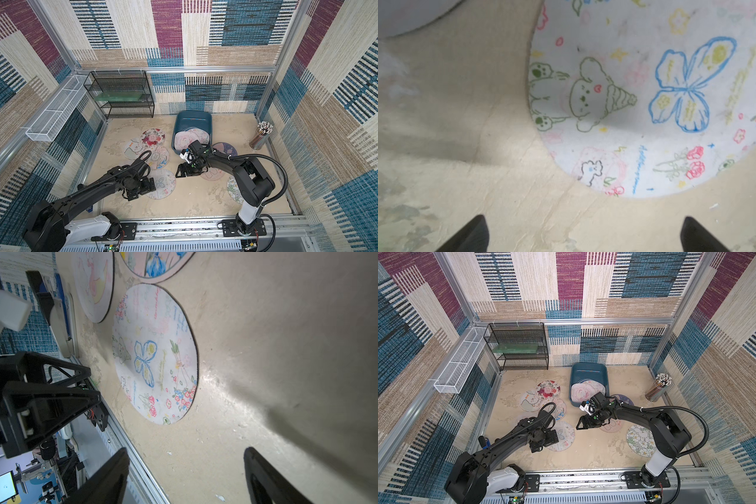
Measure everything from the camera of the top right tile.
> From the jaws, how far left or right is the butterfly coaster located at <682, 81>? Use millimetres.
right: 55 mm
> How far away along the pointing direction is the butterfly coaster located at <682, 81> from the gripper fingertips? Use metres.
0.057 m
